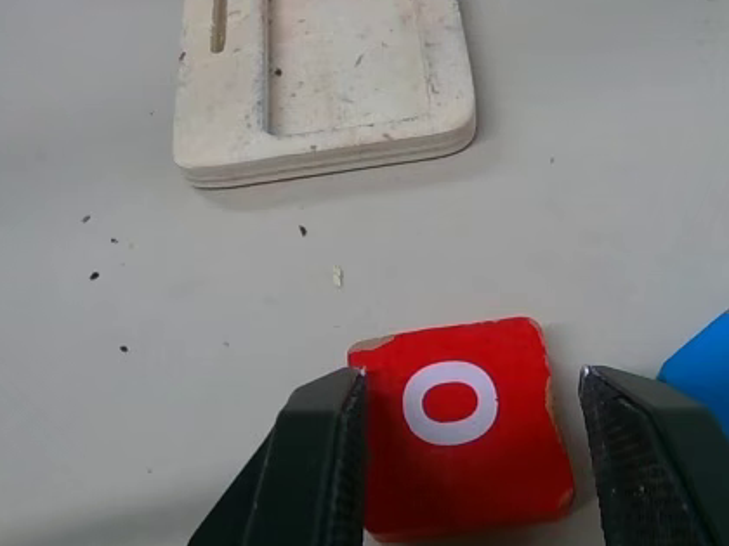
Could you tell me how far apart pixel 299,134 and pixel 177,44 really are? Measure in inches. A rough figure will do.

2

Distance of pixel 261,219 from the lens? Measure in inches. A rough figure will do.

6

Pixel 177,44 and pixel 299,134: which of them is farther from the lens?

pixel 177,44

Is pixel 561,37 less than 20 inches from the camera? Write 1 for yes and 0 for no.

1

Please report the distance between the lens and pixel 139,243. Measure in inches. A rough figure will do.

6

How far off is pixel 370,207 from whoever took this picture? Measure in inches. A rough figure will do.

6

